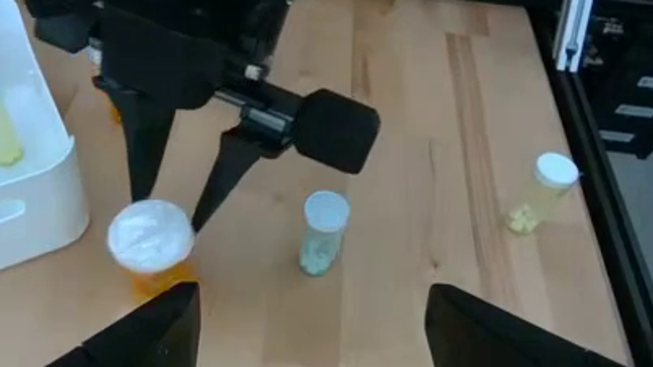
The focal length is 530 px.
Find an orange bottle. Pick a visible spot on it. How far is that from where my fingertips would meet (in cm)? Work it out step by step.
Where the fingertips would meet: pixel (313, 316), depth ≈ 11.0 cm
Orange bottle: pixel (147, 246), depth ≈ 28.5 cm
Ahead = object depth − fingertip depth = 28.5 − 11.0 = 17.5 cm
Right of the fingertips ≈ -7.4 cm
Down from the fingertips ≈ -0.7 cm
Straight-line distance = √(ahead² + right² + down²) = √(17.5² + (-7.4)² + (-0.7)²) = 19.0 cm
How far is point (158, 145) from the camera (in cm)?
30.4
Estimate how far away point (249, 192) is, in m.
0.397
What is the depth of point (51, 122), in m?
0.421
